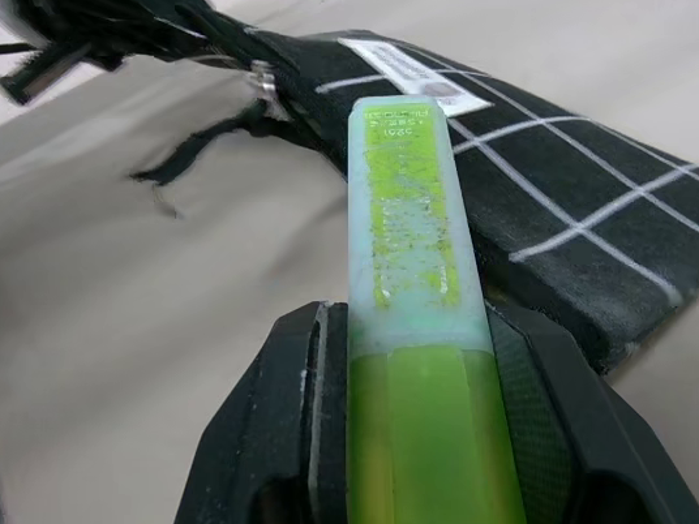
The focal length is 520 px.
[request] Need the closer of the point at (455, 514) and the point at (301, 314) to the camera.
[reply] the point at (455, 514)
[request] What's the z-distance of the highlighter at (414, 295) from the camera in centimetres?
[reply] approx. 8.9 cm
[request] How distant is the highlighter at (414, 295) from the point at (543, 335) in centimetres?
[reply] approx. 2.3 cm
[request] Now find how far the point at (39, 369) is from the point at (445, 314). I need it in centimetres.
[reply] approx. 19.5 cm
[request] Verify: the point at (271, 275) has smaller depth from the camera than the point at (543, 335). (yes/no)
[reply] no
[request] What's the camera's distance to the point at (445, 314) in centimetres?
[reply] approx. 8.5 cm
